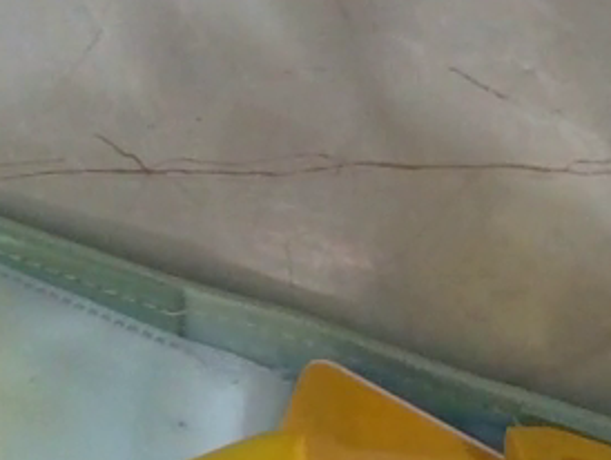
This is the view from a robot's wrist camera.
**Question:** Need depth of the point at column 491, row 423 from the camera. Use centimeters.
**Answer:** 10.0 centimeters.

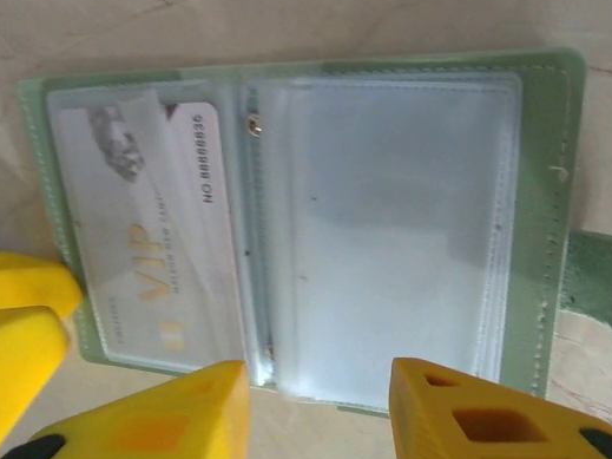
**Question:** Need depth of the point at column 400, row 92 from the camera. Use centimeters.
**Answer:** 10.7 centimeters.

